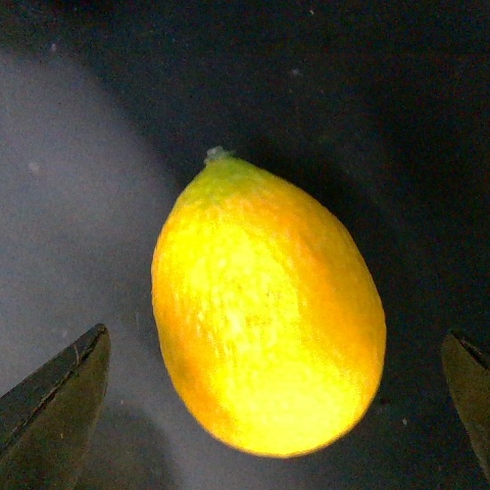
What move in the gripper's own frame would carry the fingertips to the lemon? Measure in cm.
left: 0.2 cm, up: 1.4 cm and back: 0.4 cm

